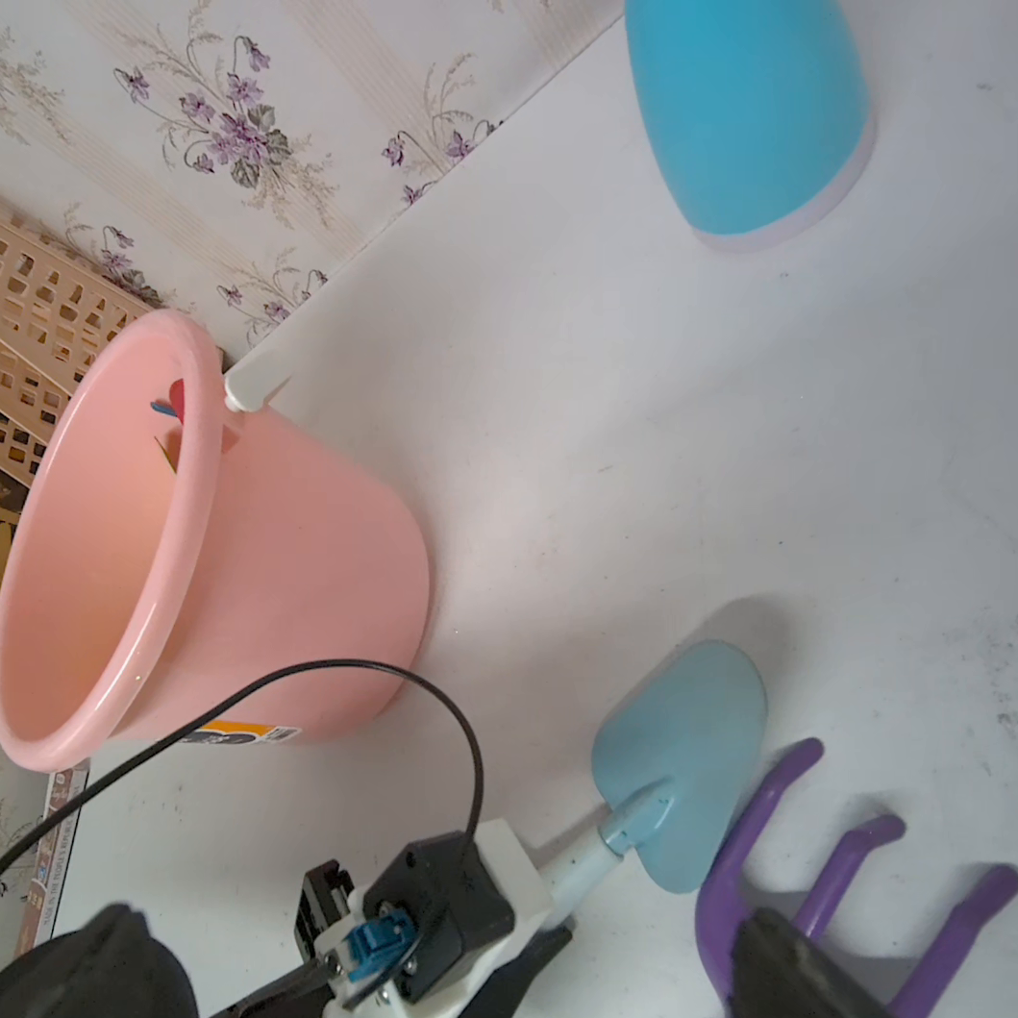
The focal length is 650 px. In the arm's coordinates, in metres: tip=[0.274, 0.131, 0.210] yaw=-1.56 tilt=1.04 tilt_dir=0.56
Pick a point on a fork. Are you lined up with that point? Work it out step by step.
Fork: at (841, 878)
Going straight down, the gripper lands at: (799, 881)
Error right in the image ≈ 0.019 m
Error up in the image ≈ 0.003 m
Image right, in the arm's axes = (cos(yaw), sin(yaw)) = (cos(-1.56), sin(-1.56)) = (0.011, -1.000)
Image up, in the arm's axes = (-sin(yaw), cos(yaw)) = (1.000, 0.011)
Move = error right × image right + error up × image up = 0.019 × (0.011, -1.000) + 0.003 × (1.000, 0.011) = (0.003, -0.019) m
Target = tip + move = (0.274, 0.131) + (0.003, -0.019) = (0.277, 0.112) m
Length of the move = √(0.003² + (-0.019)²) = 0.019 m
Lined up (within 0.02 m)? 0.019 < 0.02, so yes
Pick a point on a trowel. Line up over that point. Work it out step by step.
Trowel: at (680, 758)
Going straight down, the gripper lands at: (799, 881)
Error right in the image ≈ -0.035 m
Error up in the image ≈ 0.043 m
Image right, in the arm's axes = (cos(yaw), sin(yaw)) = (cos(-1.56), sin(-1.56)) = (0.011, -1.000)
Image up, in the arm's axes = (-sin(yaw), cos(yaw)) = (1.000, 0.011)
Move = error right × image right + error up × image up = -0.035 × (0.011, -1.000) + 0.043 × (1.000, 0.011) = (0.043, 0.035) m
Target = tip + move = (0.274, 0.131) + (0.043, 0.035) = (0.317, 0.166) m
Length of the move = √(0.043² + 0.035²) = 0.055 m
Already lined up (within 0.02 m)? 0.055 ≥ 0.02, so no
